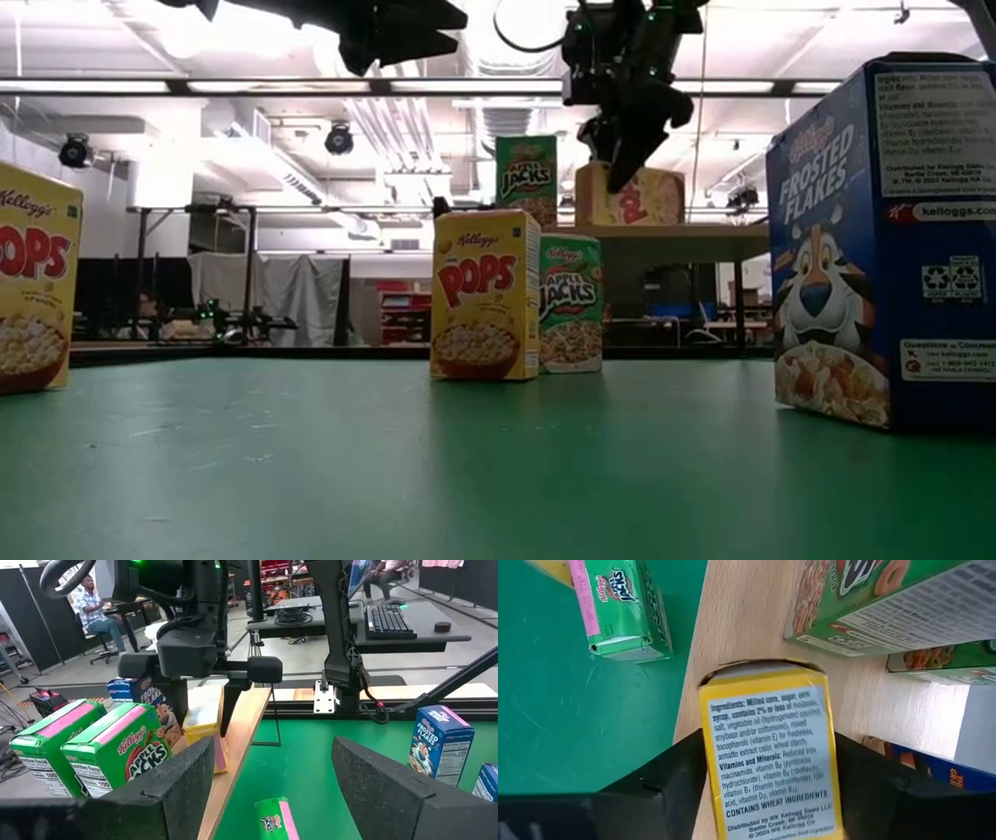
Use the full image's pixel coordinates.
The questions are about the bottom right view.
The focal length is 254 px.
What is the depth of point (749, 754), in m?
0.078
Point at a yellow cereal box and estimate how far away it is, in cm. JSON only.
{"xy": [766, 753], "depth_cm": 7.9}
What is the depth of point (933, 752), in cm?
17.6
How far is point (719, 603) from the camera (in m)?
0.145
